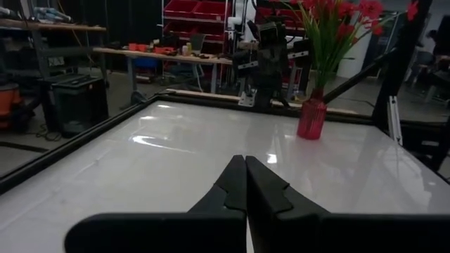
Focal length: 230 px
Give me the longest visible dimension of the vase at <311, 120>.
about 13.0 cm
Find the distance between the vase at <311, 120> and the camera.
about 57.7 cm
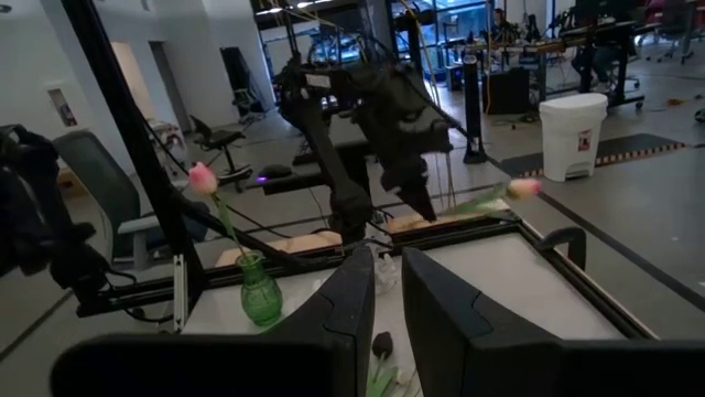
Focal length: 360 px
Give me the longest visible dimension of the white bin at <574, 115>.
about 64.2 cm
Find the distance between the white bin at <574, 115> and the camera.
about 262.7 cm
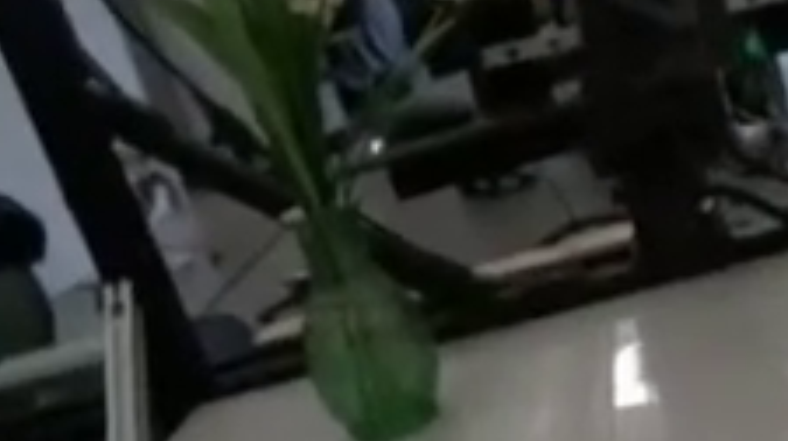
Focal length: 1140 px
Find the distance between the vase at <369, 351> and the camera.
about 62.0 cm
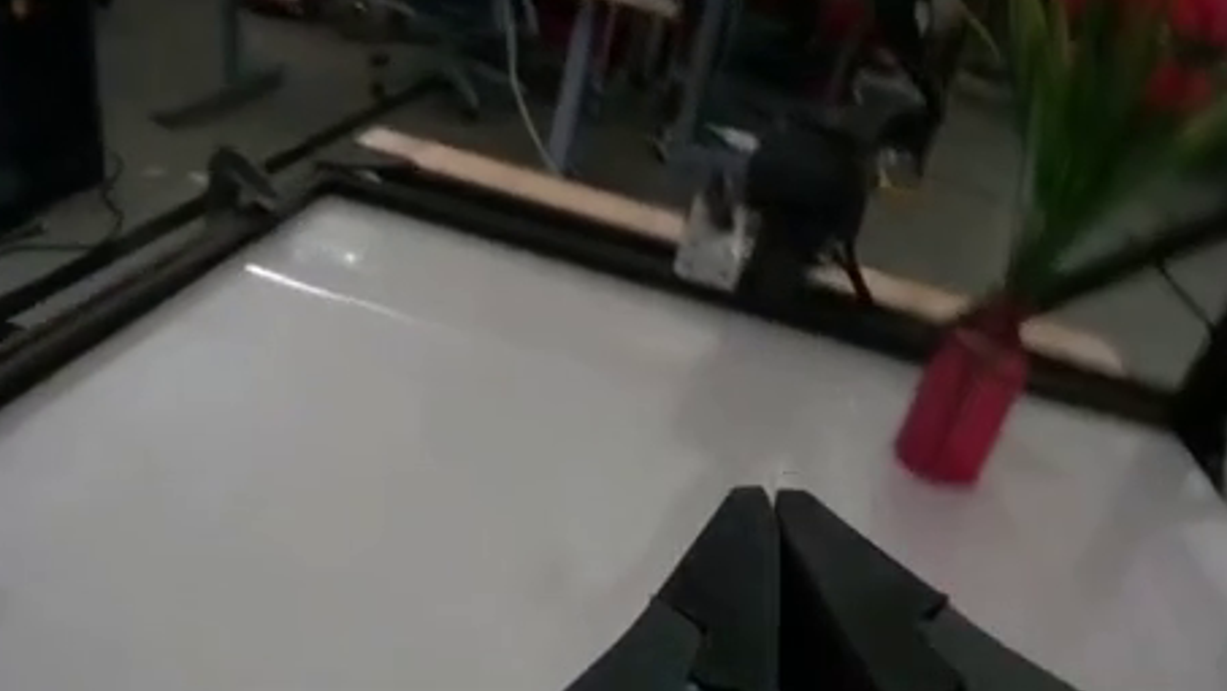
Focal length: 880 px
Find the distance between the red vase at <976, 372> and the camera.
about 54.5 cm
